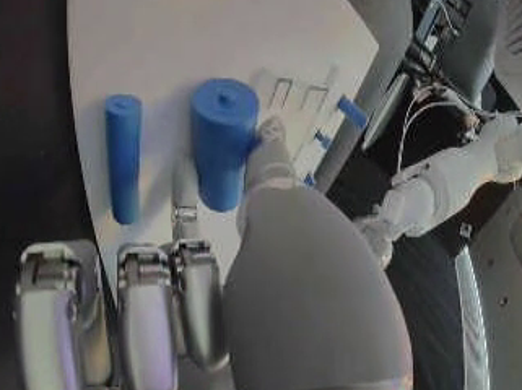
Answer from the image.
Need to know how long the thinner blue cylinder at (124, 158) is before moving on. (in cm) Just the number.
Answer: 4.8
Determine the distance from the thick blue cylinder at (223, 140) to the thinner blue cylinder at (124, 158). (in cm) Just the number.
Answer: 4.8
